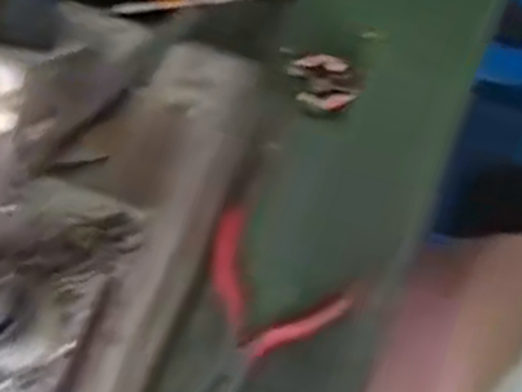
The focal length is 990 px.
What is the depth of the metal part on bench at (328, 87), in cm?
46.2
